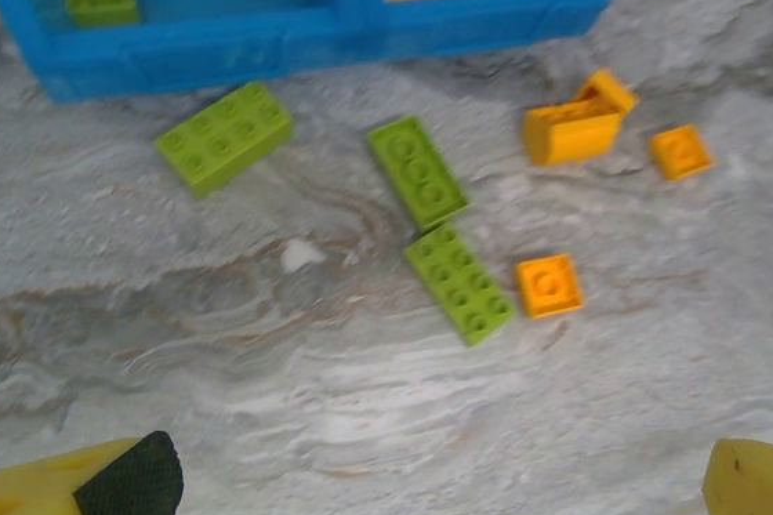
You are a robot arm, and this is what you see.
[request] If this photo were placed immediately to the left of another photo, would the small orange brick at (550, 282) be closer to the join than to this photo's outer edge?
[reply] yes
[request] If a left-to-right scan line sweeps across the photo, does it pass the gripper after or before the small orange brick at (550, 282)?
[reply] before
